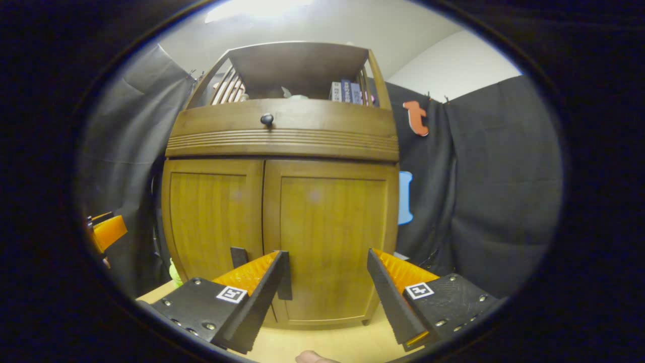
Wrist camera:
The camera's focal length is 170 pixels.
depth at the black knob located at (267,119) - 259 mm.
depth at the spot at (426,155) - 986 mm.
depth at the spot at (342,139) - 291 mm.
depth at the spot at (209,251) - 259 mm.
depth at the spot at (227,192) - 267 mm.
